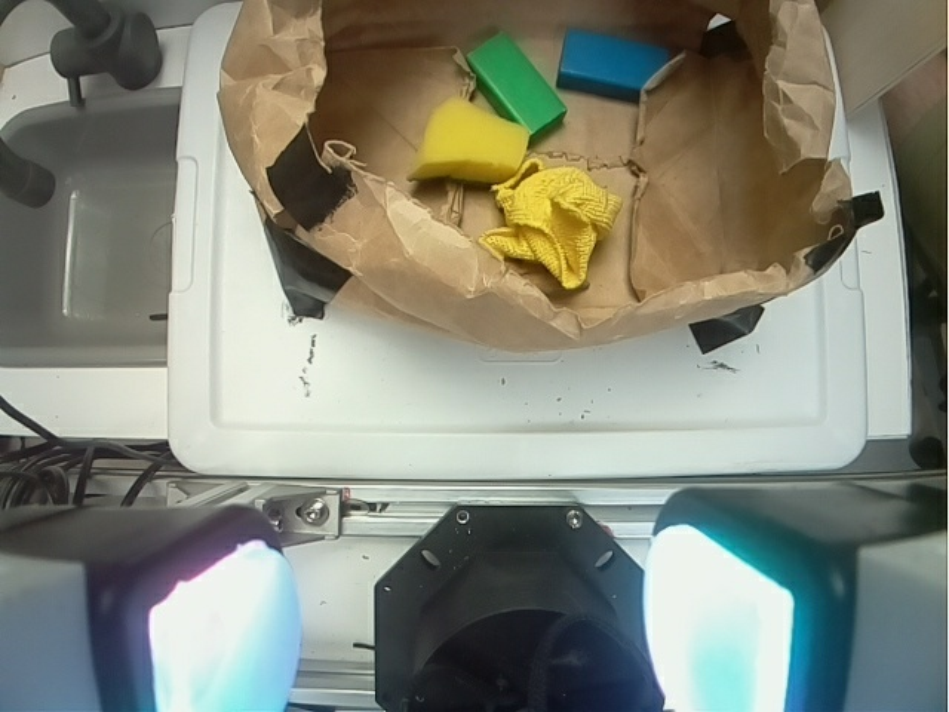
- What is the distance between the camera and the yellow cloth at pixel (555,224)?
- 239 mm
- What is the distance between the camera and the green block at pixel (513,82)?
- 278 mm
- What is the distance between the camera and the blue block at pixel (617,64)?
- 276 mm
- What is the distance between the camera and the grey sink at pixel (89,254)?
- 362 mm
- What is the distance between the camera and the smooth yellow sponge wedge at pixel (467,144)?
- 258 mm
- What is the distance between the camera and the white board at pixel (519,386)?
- 284 mm
